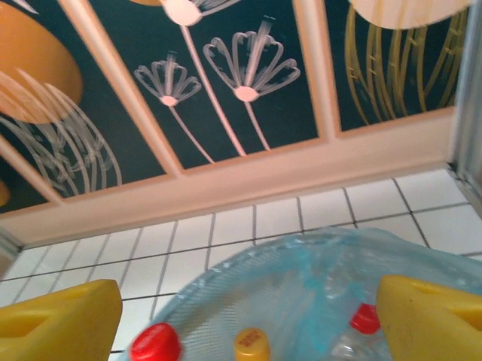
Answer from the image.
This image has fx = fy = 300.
Query: Relative to the blue liner @ x=316, y=271, which way, right or left in the camera view, is the gripper's sideways misalignment?
Result: left
Query: Without any mirroring error, which side of the gripper does the blue liner @ x=316, y=271 show up on in the camera image, right or left?
Result: right
